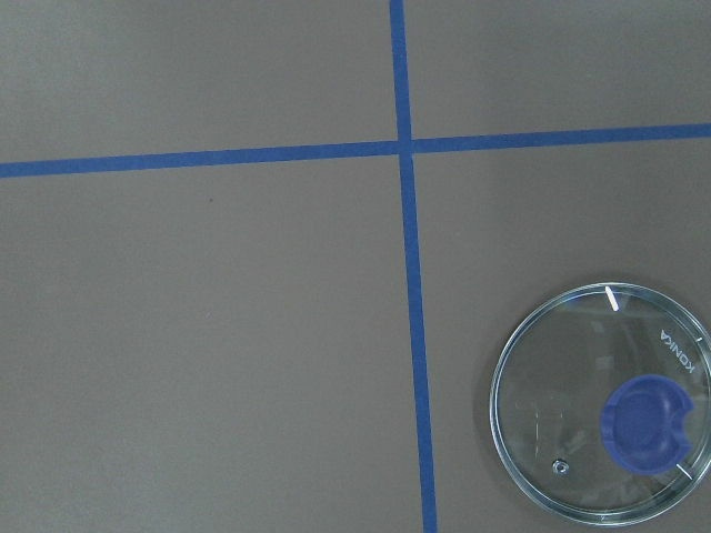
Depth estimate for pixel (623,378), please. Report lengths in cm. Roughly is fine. Roughly 38 cm.
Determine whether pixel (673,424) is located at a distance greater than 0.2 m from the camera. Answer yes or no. Yes.
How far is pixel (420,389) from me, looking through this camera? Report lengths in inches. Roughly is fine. Depth: 15 in.
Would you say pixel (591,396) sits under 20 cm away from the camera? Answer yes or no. No.
